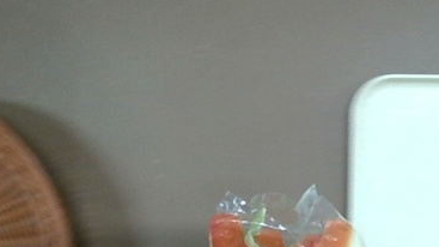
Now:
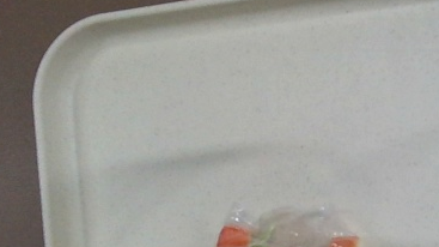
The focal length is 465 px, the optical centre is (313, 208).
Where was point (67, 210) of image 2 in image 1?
[355, 166]
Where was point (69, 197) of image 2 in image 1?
[356, 160]
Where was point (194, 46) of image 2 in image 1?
[429, 93]
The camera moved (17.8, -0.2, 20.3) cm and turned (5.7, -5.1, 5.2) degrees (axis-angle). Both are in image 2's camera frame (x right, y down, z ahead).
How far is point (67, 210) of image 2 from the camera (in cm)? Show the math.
Same point in image 1: (355, 166)
Lens distortion: small
Without the rotation = (355, 166) rotated by (-5.7, 5.1, -5.2) degrees = (395, 207)
Shift in x = 395 − 67 = 328 px
Pixels from centre = 395 − 313 = 82 px
Depth = (focal length × move right − pixels from centre × move ahead) / shift = (465 × 17.8 − 82 × 20.3) / 328 = (8277 − 1664.6) / 328 = 6612.4 / 328 = 20.2 cm
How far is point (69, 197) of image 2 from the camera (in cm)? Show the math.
Same point in image 1: (356, 160)
Lens distortion: small
Without the rotation = (356, 160) rotated by (-5.7, 5.1, -5.2) degrees = (395, 200)
Shift in x = 395 − 69 = 326 px
Pixels from centre = 395 − 313 = 82 px
Depth = (focal length × move right − pixels from centre × move ahead) / shift = (465 × 17.8 − 82 × 20.3) / 326 = (8277 − 1664.6) / 326 = 6612.4 / 326 = 20.3 cm
